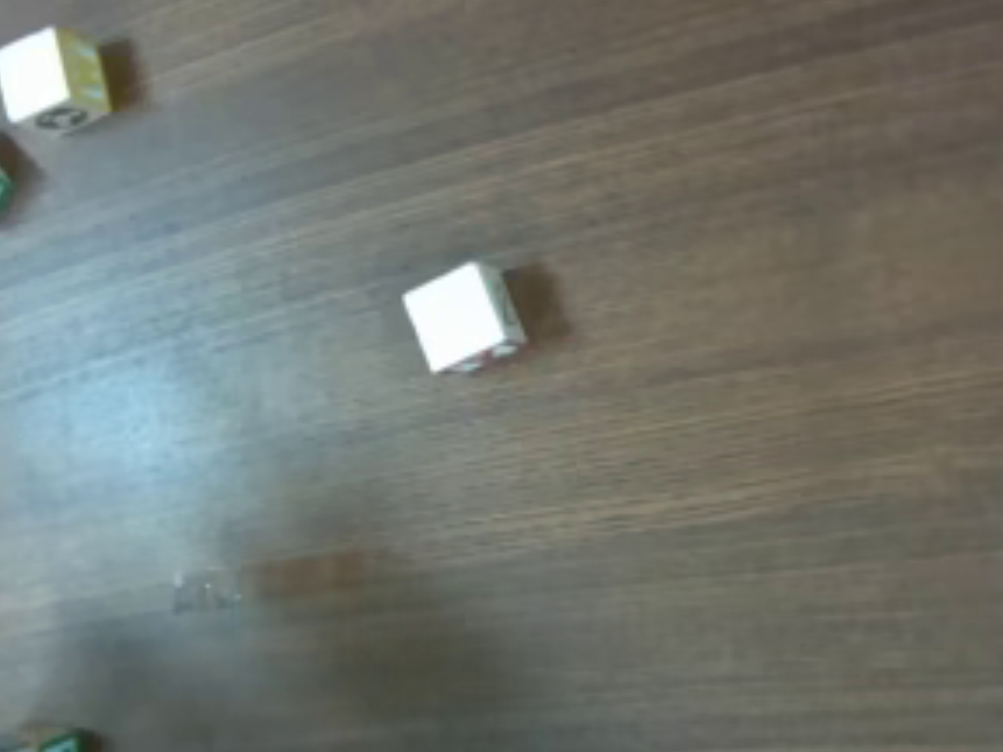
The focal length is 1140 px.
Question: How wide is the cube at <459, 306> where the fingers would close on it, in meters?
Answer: 0.034

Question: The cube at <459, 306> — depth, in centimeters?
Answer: 40.4

